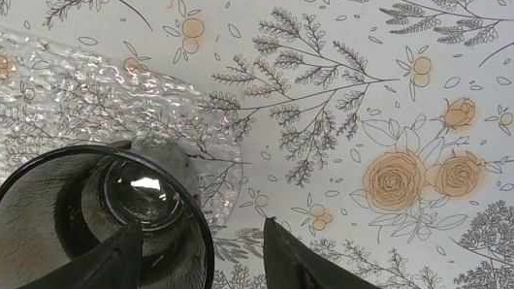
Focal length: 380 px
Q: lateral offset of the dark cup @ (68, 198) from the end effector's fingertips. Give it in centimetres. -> Left by 6.3 cm.
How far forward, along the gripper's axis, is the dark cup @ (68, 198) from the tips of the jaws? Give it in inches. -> 1.0 in.
